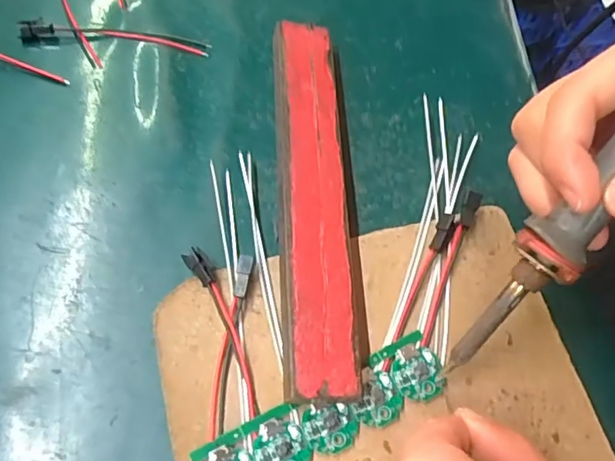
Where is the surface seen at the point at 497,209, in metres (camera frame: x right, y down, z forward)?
(0.095, -0.010, 0.268)

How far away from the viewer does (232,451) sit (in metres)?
0.212

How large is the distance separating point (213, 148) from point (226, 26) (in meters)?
0.081

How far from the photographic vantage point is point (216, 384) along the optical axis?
0.227 metres

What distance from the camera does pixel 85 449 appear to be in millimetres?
214

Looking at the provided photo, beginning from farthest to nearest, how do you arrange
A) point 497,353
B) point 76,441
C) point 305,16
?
point 305,16 → point 497,353 → point 76,441

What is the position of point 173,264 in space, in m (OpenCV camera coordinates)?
(-0.062, 0.016, 0.251)

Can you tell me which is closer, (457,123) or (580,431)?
(580,431)

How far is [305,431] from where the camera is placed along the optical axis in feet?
0.714

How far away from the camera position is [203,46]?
30.2cm

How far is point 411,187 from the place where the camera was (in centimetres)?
27.4

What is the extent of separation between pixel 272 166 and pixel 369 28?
107 mm

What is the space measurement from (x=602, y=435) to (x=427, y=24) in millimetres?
234

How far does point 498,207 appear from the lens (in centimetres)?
27.0

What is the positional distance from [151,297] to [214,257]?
0.033 m

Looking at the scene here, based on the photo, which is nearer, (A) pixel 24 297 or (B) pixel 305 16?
(A) pixel 24 297

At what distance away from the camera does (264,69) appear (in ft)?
0.979

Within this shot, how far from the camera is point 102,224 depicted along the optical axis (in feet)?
0.835

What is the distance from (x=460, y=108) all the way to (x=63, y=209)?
21.2 centimetres

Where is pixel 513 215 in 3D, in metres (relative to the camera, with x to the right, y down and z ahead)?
(0.103, -0.008, 0.268)

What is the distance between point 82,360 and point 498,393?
178mm

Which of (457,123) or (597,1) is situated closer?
(457,123)

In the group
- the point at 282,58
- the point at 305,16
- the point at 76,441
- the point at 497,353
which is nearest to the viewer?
the point at 76,441
